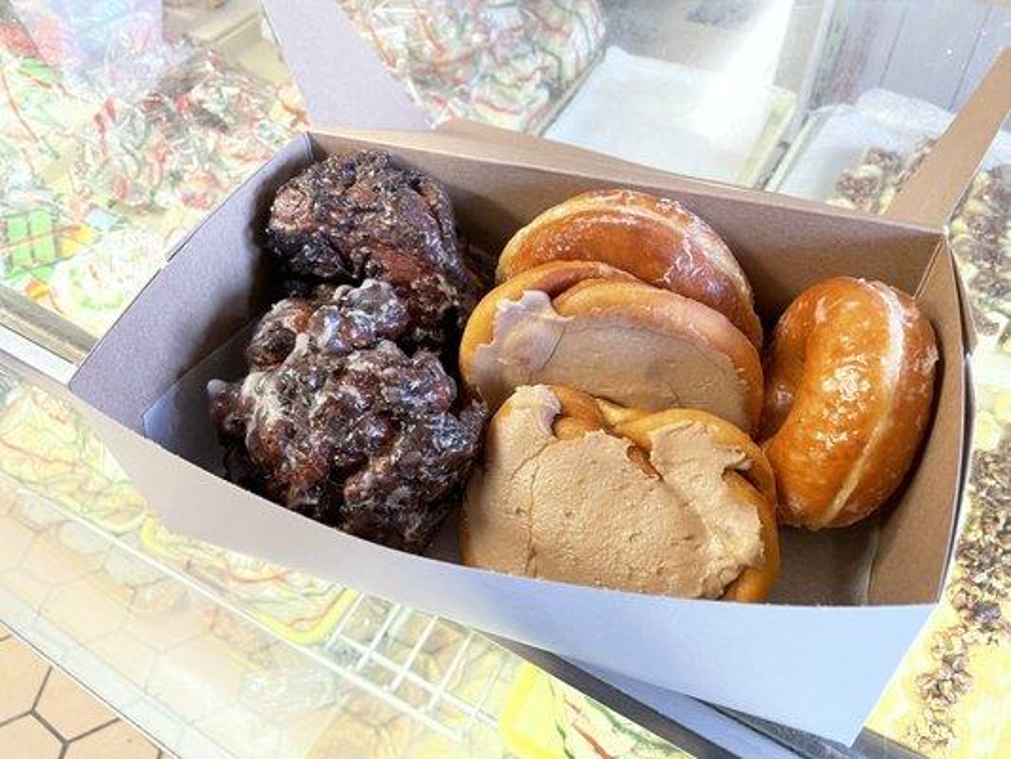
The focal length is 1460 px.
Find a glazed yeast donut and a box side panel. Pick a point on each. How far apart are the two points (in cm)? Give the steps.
Glazed yeast donut: at (623, 499), depth ≈ 44.5 cm
Box side panel: at (934, 467), depth ≈ 43.8 cm
Offset in the image plane ≈ 9.4 cm
Depth offset = 44.5 - 43.8 = 0.7 cm
Distance = √(offset in the image plane² + depth offset²) = √(9.4² + 0.7²) = 9.4 cm
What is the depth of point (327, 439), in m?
0.454
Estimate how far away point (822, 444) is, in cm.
45.2
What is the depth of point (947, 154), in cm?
49.6
